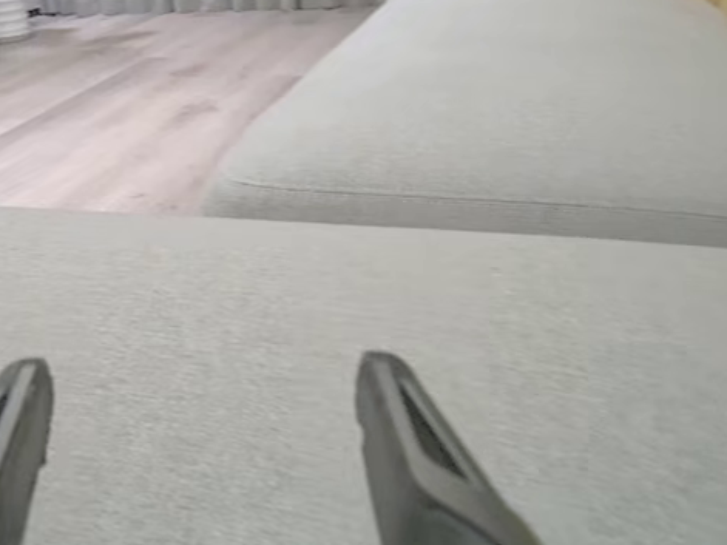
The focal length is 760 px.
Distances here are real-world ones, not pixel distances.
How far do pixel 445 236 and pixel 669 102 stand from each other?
1.255 ft

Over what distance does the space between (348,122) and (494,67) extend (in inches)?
7.95

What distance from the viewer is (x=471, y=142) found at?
0.66m

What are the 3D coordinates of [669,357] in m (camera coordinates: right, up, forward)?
(0.113, -0.033, 0.317)

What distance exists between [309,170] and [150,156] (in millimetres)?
1216

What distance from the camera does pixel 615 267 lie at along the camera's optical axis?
1.309ft

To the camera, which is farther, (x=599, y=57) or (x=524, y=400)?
(x=599, y=57)

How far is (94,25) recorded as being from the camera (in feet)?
11.28

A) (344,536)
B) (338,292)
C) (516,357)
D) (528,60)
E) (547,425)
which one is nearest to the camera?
(344,536)

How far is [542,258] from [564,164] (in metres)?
0.24

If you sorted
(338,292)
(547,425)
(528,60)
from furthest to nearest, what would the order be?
(528,60) > (338,292) > (547,425)

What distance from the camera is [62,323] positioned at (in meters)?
0.32

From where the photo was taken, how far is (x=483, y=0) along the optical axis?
1.23 m

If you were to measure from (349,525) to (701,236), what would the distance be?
1.461 feet

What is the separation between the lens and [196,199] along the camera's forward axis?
1525 millimetres

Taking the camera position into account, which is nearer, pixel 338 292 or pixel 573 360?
pixel 573 360

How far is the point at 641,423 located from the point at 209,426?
0.15 meters

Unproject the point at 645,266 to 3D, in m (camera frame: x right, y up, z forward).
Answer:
(0.133, 0.002, 0.404)

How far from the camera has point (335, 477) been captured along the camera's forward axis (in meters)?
0.24

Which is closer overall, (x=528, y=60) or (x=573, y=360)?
(x=573, y=360)

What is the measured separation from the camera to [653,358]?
31.6cm

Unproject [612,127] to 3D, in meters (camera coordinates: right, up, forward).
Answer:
(0.193, 0.114, 0.672)

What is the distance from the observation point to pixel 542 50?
899 millimetres
